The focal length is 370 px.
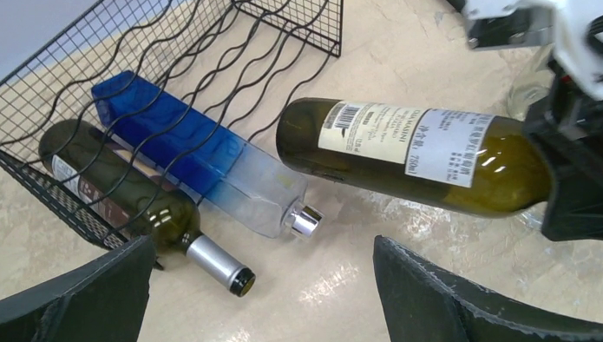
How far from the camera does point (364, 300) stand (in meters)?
0.391

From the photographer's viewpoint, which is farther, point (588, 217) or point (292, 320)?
point (292, 320)

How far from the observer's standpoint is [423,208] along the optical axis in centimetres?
43.2

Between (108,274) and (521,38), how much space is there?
0.199 m

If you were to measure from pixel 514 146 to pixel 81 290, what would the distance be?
256 millimetres

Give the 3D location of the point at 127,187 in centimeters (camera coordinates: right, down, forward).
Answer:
(-17.8, 1.6, 37.2)

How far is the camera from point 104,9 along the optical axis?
1.834 feet

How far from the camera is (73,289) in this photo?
0.086 meters

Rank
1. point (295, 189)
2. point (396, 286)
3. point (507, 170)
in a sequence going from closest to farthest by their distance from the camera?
point (396, 286) → point (507, 170) → point (295, 189)

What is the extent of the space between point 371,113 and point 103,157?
0.285 m

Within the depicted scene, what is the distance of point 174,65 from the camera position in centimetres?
53.7

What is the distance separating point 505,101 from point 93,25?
2.002ft

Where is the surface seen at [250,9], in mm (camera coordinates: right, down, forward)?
(-80, -248, 577)

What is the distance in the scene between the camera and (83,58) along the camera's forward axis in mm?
551

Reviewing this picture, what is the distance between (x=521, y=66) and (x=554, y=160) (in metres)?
0.374

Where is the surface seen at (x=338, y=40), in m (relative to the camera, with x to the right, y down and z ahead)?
(0.050, -0.179, 0.518)

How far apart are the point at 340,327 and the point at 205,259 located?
0.509 feet

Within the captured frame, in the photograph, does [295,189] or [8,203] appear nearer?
[295,189]

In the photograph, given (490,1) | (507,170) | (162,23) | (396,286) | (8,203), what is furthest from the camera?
(162,23)

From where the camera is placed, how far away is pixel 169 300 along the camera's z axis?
39.7 cm

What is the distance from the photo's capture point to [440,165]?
264 mm

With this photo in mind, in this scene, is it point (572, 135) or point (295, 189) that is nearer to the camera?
point (572, 135)

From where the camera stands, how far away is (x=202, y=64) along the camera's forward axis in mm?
535
